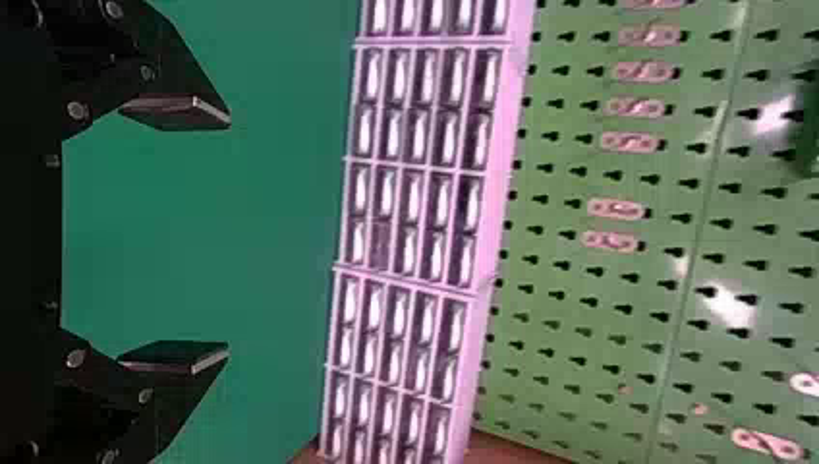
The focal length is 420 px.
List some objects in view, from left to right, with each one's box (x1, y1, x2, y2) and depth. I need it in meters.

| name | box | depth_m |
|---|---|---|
| green metal pegboard | [477, 0, 819, 464] | 0.617 |
| pink pegboard hook | [581, 230, 639, 253] | 0.631 |
| pink pegboard hook | [587, 199, 647, 220] | 0.626 |
| pink pegboard hook | [732, 427, 804, 462] | 0.584 |

